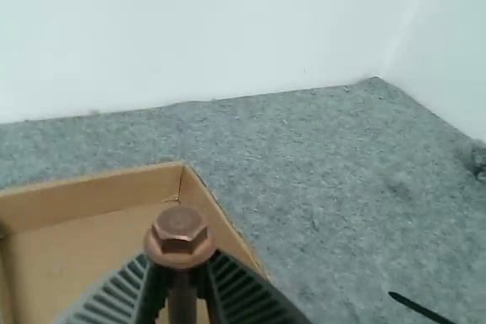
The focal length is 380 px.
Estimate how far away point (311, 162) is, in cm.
43.4
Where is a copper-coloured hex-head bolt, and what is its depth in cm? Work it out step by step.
Pixel: (178, 242)
Opposite edges: (146, 253), (207, 226)
Span in the image = √((207 - 146)² + (253 - 226)²) = 67 px
Actual span ≈ 2.0 cm
Distance = focal length · actual span / span in the image = 380 · 2.0 / 67 = 11.3 cm
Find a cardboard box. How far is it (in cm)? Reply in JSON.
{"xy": [60, 233], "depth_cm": 31.6}
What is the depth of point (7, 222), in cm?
30.1
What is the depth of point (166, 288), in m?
0.123
